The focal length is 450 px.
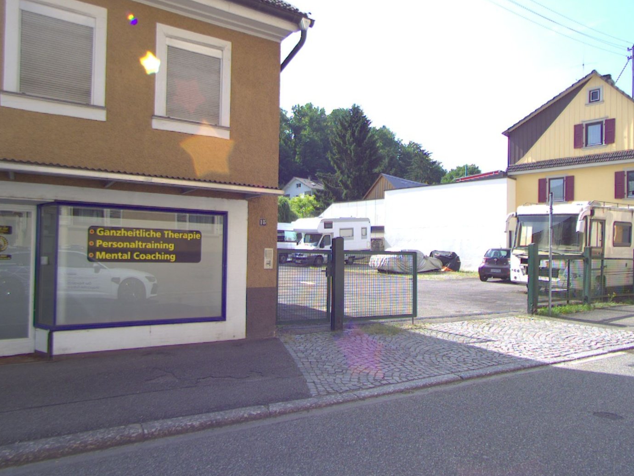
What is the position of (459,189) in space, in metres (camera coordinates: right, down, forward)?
(8.61, -2.84, 27.79)

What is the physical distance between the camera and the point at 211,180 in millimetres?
6379

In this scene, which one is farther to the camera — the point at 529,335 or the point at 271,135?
the point at 529,335

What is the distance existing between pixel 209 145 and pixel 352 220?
75.1ft

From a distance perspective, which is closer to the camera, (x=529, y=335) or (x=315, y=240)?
(x=529, y=335)

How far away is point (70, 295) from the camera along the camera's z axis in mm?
6118

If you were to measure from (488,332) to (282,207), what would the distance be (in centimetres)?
4086

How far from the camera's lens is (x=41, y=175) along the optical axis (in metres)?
5.94

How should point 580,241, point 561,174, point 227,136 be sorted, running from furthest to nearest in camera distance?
1. point 561,174
2. point 580,241
3. point 227,136

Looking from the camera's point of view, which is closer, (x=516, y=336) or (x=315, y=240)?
(x=516, y=336)

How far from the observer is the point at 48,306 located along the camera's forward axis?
599 cm

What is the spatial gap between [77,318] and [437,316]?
281 inches

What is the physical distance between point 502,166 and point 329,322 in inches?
867

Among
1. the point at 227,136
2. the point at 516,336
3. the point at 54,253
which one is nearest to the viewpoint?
the point at 54,253

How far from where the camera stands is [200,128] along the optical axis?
23.4ft

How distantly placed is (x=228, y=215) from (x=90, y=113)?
2458 millimetres

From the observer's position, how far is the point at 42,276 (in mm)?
6335

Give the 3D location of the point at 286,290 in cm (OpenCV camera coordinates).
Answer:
(-94, 153, 1370)

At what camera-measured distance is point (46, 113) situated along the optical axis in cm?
596

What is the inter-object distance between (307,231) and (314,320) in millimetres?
20208

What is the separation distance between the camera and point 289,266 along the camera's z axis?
24.7 m

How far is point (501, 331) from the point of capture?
896 cm

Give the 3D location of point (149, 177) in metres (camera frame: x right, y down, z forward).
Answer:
(-2.22, -0.77, 5.90)
